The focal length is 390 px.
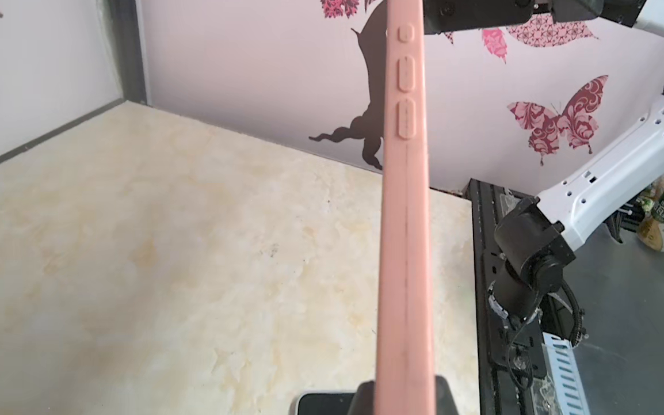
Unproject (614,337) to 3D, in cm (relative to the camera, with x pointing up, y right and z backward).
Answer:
(-17.4, 40.1, -49.8)

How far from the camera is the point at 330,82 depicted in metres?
0.761

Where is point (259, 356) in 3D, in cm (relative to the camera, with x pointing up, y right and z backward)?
(-14.7, -7.3, -44.0)

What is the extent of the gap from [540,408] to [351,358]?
218 millimetres

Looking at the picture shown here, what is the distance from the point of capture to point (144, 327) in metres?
0.456

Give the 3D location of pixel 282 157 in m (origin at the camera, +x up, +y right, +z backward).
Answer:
(0.090, -0.086, -0.749)

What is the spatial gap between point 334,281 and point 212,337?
157 mm

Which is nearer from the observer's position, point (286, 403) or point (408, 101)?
point (408, 101)

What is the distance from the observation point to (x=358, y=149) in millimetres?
820

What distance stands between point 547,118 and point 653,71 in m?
0.186

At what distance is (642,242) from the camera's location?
2.233 feet

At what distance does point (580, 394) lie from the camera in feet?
1.412

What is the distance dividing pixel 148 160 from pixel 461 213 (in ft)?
1.771

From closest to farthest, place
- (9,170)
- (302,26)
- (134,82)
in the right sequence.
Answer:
(9,170) < (302,26) < (134,82)

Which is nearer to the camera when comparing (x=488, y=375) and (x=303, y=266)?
(x=488, y=375)

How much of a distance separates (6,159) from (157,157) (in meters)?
0.200

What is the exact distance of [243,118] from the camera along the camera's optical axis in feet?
2.830

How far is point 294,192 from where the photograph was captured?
0.671 m

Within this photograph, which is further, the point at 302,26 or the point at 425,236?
the point at 302,26

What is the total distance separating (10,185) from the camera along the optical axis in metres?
0.602

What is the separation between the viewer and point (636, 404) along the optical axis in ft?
1.396

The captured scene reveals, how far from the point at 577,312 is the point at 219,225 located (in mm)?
527

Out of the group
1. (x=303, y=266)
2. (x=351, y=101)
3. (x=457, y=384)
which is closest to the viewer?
(x=457, y=384)
